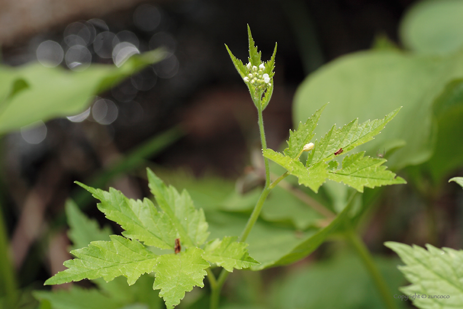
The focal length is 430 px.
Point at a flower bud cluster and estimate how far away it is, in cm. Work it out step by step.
Location: (257, 76)
Edges: (246, 67), (269, 86)
Size in pixels = sqrt((269 - 246)^2 + (86 - 67)^2) = 30 px
True size ≈ 1.3 cm
Distance from the camera = focal length * true size / size in pixels = 430 * 1.3 / 30 = 18.6 cm
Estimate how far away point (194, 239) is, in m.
0.212
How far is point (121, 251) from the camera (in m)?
0.191
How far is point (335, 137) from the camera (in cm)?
18.9
